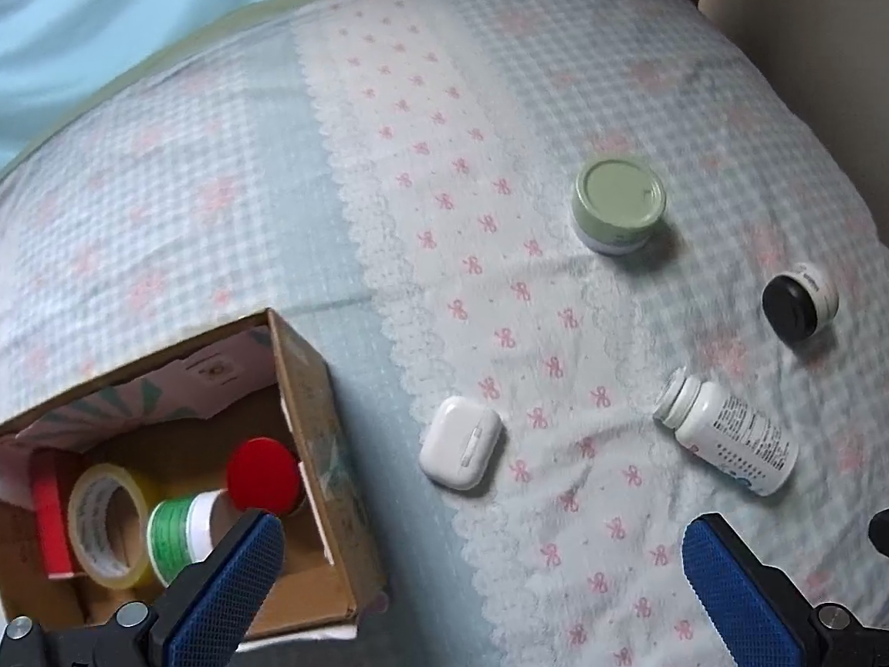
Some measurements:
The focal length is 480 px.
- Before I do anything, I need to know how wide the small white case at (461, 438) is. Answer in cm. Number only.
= 4.2
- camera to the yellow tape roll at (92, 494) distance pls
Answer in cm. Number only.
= 26.7
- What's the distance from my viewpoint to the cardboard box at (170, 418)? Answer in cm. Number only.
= 29.5
